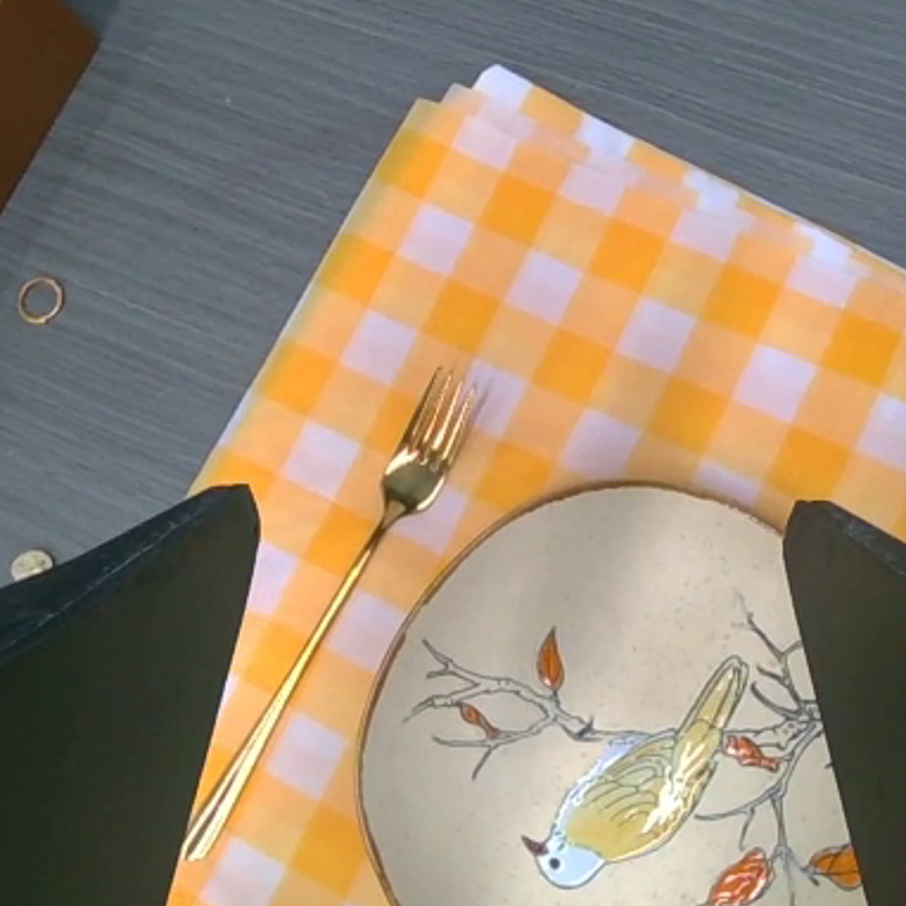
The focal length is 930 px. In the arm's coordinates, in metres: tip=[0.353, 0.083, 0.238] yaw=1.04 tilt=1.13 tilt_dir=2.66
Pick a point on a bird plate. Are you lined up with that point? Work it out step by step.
Bird plate: at (601, 783)
Where the gripper would land if it went straight down: (580, 593)
Error right in the image ~ 0.007 m
Error up in the image ~ -0.068 m
Image right, in the arm's axes = (cos(yaw), sin(yaw)) = (cos(1.04), sin(1.04)) = (0.506, 0.862)
Image up, in the arm's axes = (-sin(yaw), cos(yaw)) = (-0.862, 0.506)
Move = error right * image right + error up * image up = 0.007 * (0.506, 0.862) + (-0.068) * (-0.862, 0.506) = (0.062, -0.028) m
New position = tip + move = (0.353, 0.083) + (0.062, -0.028) = (0.415, 0.055) m
Length of the move = sqrt(0.062**2 + (-0.028)**2) = 0.068 m
Lined up (within 0.02 m)? 0.068 >= 0.02, so no
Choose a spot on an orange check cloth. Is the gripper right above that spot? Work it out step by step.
Orange check cloth: at (653, 323)
Where the gripper would land if it went straight down: (580, 593)
Error right in the image ~ 0.031 m
Error up in the image ~ 0.107 m
Image right, in the arm's axes = (cos(yaw), sin(yaw)) = (cos(1.04), sin(1.04)) = (0.506, 0.862)
Image up, in the arm's axes = (-sin(yaw), cos(yaw)) = (-0.862, 0.506)
Move = error right * image right + error up * image up = 0.031 * (0.506, 0.862) + 0.107 * (-0.862, 0.506) = (-0.077, 0.081) m
New position = tip + move = (0.353, 0.083) + (-0.077, 0.081) = (0.276, 0.164) m
Length of the move = sqrt((-0.077)**2 + 0.081**2) = 0.112 m
Lined up (within 0.02 m)? 0.112 >= 0.02, so no
